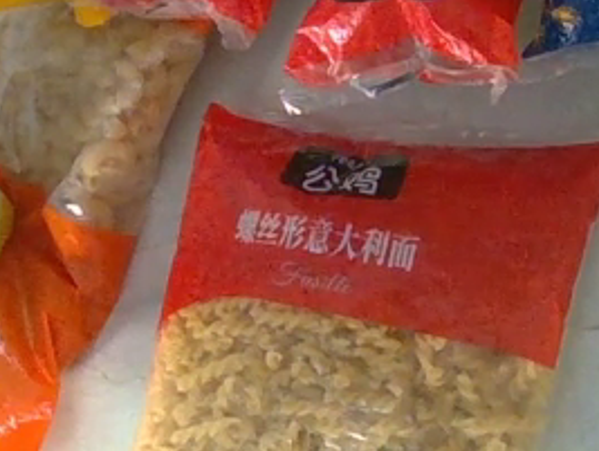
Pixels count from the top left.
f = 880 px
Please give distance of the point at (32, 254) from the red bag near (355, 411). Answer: 18.4 cm
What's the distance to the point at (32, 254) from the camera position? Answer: 42.0 cm
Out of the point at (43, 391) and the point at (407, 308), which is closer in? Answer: the point at (407, 308)
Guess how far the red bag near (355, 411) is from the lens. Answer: 32.6 cm
